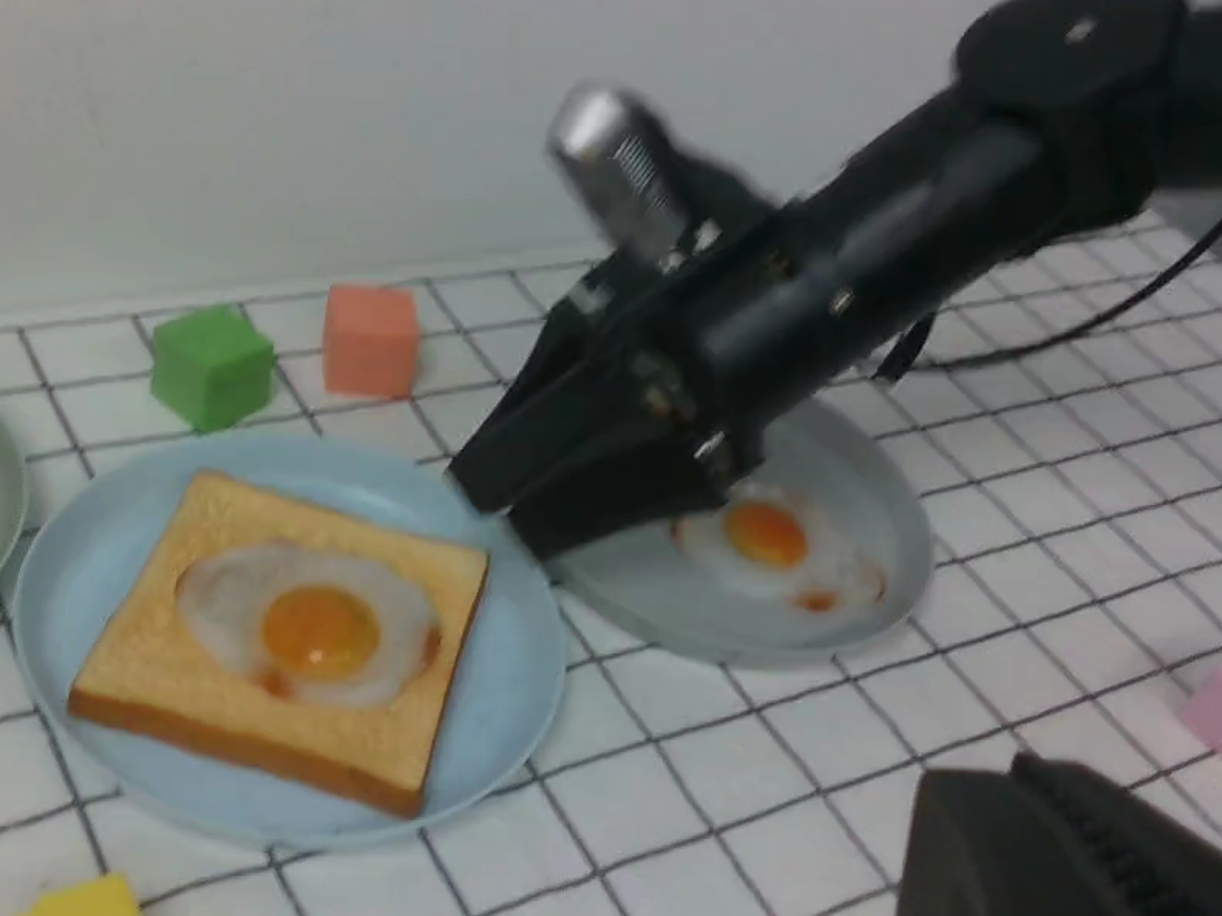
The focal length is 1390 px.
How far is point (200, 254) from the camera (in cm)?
63.5
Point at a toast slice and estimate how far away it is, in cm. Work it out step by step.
Location: (158, 692)
Endpoints: (130, 592), (450, 686)
Size in the image = √((450 - 130)² + (686 - 592)²) = 334 px
Physical size ≈ 11.4 cm
Distance from the camera = focal length × physical size / size in the image = 1390 × 11.4 / 334 = 47.4 cm
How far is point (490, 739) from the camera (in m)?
0.48
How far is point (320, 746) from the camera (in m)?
0.44
